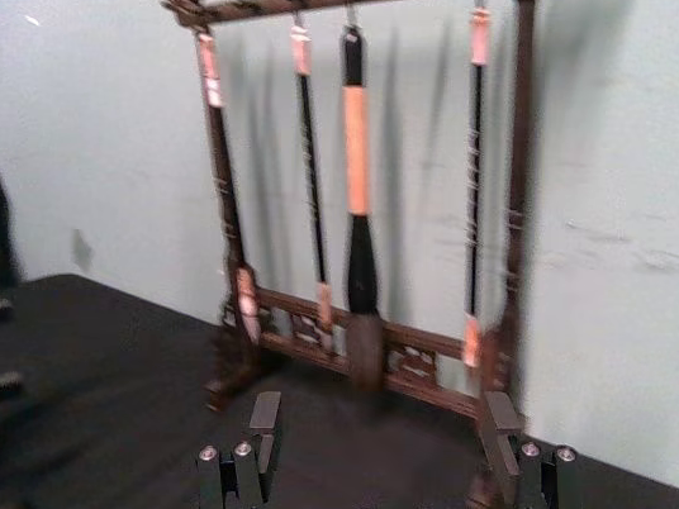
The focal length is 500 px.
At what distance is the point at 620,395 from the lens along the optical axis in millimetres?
338

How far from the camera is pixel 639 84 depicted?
0.270 metres

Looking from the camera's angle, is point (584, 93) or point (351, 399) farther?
point (351, 399)

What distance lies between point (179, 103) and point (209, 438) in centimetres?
33.4

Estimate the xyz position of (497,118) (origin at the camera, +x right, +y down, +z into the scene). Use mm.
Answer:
(104, -90, 323)

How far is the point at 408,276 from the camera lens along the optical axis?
414mm

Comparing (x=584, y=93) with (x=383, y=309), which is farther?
(x=383, y=309)

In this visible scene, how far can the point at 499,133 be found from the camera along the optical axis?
1.069ft

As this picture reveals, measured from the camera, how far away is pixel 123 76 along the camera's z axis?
56.6 centimetres

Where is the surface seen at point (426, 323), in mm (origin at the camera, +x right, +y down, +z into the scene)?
(74, 58, 420)

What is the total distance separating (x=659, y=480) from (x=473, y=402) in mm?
142

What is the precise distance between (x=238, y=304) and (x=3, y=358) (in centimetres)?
33.7

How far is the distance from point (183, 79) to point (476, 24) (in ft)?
1.148

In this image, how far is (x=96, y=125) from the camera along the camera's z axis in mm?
634

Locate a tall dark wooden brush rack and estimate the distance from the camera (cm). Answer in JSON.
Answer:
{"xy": [362, 351], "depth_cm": 35.8}

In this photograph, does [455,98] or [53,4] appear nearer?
[455,98]

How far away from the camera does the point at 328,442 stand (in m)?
0.412

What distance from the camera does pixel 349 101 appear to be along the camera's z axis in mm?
307
